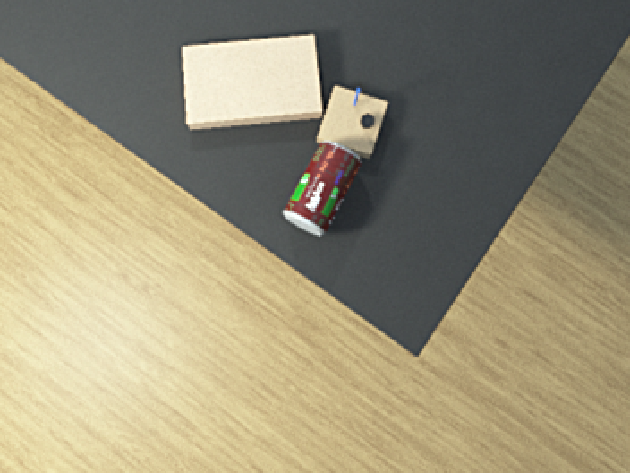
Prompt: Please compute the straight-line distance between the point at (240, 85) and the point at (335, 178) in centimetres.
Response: 20.3

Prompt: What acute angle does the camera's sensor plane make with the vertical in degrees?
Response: 82

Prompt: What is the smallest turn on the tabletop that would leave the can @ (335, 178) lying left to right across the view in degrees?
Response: 62

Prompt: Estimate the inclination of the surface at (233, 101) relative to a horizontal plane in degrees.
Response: 0

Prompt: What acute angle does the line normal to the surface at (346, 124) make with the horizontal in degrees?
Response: 90

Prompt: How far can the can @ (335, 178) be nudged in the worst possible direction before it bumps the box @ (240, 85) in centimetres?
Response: 4.7

